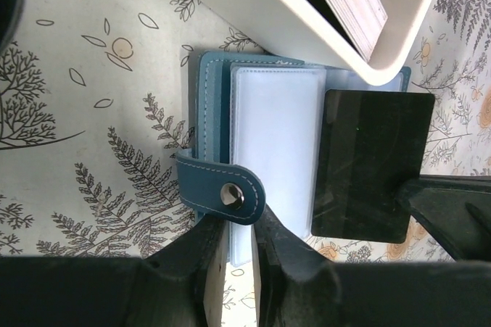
- Would you disagree or agree with calling it a mistake to say the dark card at x=376, y=124 is right of the gripper from the camera's view?
- disagree
- If the camera pans left, does the dark card at x=376, y=124 leave the frame earlier or later than whatever is at the centre right now?
- earlier
